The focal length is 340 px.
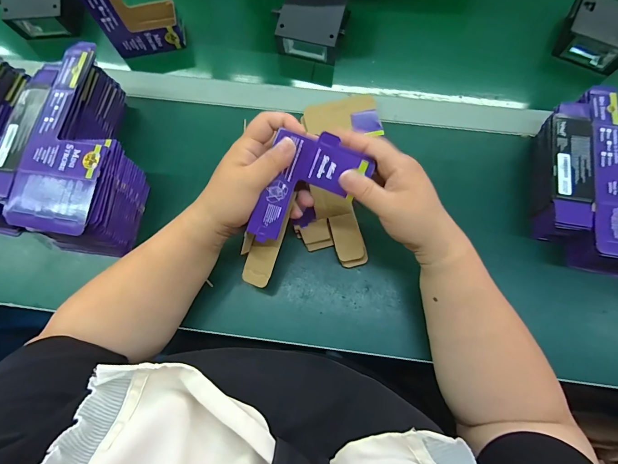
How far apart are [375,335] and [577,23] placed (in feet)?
1.610

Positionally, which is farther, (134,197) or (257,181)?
(134,197)

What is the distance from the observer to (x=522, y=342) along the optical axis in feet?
1.005

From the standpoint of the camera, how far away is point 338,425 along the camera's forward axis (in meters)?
0.249

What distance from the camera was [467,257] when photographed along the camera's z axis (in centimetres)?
30.8

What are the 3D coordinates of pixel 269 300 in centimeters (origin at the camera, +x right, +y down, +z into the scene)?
(-4.6, 8.1, 39.6)

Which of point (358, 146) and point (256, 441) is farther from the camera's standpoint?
point (358, 146)

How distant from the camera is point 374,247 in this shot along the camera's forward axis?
40.4 centimetres

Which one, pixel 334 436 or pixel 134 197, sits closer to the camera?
pixel 334 436

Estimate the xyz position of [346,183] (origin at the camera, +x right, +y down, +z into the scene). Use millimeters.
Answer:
(33, -42, 298)

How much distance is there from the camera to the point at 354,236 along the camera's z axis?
0.397 meters

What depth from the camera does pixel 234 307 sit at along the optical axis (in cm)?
39.5

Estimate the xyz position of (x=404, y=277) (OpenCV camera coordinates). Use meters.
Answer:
(0.112, 0.054, 0.395)

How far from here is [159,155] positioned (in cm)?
47.1

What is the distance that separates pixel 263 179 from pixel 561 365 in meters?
0.381

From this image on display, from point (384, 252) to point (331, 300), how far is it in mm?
85

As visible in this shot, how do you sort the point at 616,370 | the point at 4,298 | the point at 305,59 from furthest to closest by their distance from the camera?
1. the point at 305,59
2. the point at 4,298
3. the point at 616,370

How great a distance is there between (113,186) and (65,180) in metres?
0.043

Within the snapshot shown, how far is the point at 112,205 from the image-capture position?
1.209 ft

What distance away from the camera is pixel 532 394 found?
0.966 feet

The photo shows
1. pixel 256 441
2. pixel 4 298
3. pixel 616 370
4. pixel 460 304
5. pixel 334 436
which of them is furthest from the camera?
pixel 4 298

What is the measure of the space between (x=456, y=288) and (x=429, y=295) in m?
0.037
